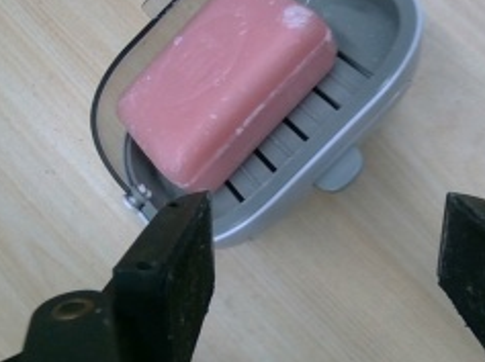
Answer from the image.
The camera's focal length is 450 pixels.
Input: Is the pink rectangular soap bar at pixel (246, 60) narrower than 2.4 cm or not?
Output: no
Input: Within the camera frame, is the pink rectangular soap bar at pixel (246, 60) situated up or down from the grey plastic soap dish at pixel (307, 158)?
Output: up
